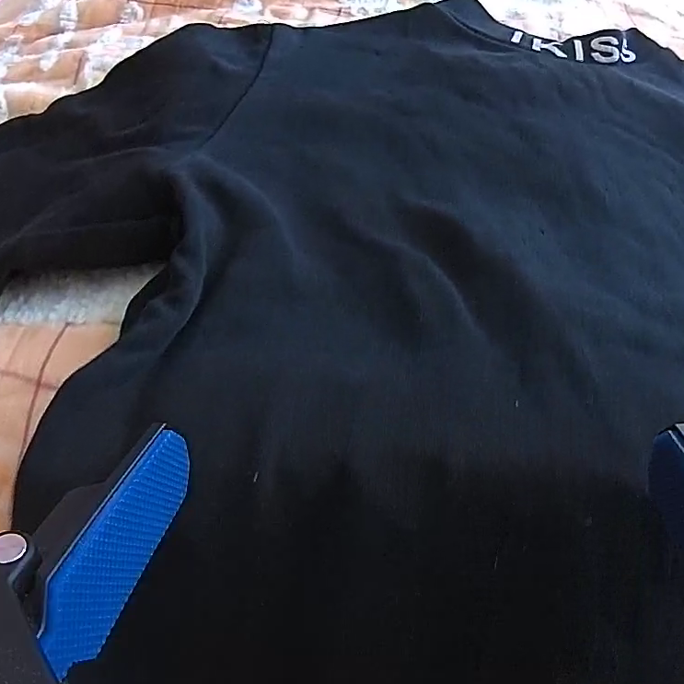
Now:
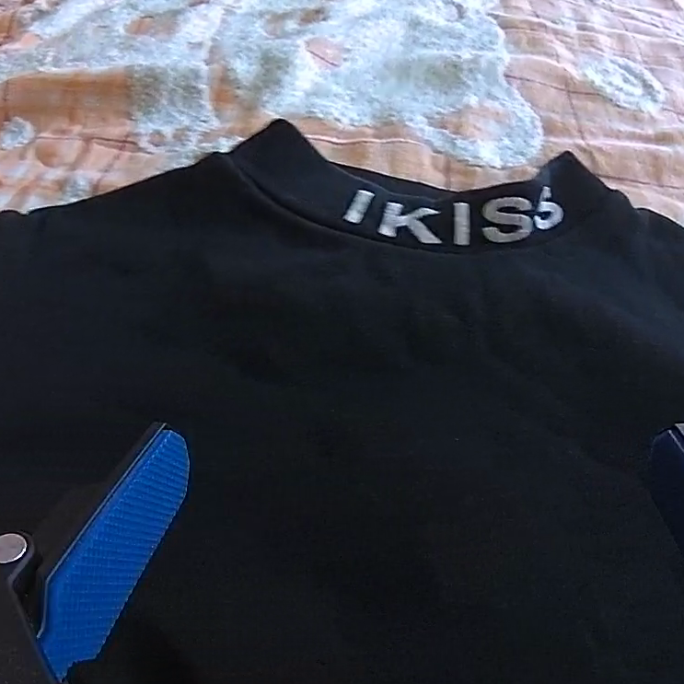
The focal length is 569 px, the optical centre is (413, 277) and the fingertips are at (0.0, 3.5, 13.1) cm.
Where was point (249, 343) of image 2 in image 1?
[467, 84]
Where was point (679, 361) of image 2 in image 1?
out of view
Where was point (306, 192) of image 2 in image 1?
[485, 27]
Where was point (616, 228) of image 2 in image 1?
[670, 66]
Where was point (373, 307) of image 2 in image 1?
[537, 76]
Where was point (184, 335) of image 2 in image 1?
[425, 79]
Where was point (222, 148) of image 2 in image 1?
[430, 3]
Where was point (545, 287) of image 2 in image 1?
[632, 82]
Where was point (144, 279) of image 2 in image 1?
[392, 56]
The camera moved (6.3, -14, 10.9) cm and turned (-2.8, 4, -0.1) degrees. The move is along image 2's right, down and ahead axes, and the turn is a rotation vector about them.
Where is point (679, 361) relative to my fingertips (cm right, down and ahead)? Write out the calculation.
Same point in image 1: out of view, so can't triangulate
Estimated depth ≈ 19.9 cm
Right of the camera ≈ 10.2 cm
Down from the camera ≈ 3.2 cm
From the fingertips = (right, down, depth) − fingertips = (10.2, 3.2, 19.9) − (0.0, 3.5, 13.1) = (10.2, -0.3, 6.8) cm
Between the fingers? no
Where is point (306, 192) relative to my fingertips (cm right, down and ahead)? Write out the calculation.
Same point in image 1: (485, 27)
Lens distortion: too large to triangulate
Estimated depth ≈ 21.6 cm
Right of the camera ≈ -4.2 cm
Down from the camera ≈ -3.3 cm
From the fingertips = (right, down, depth) − fingertips = (-4.2, -3.3, 21.6) − (0.0, 3.5, 13.1) = (-4.2, -6.8, 8.5) cm
Between the fingers? no
